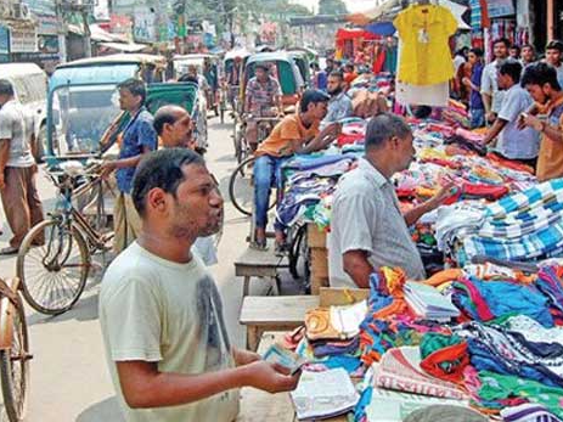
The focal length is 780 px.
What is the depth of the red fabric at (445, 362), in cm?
296.7
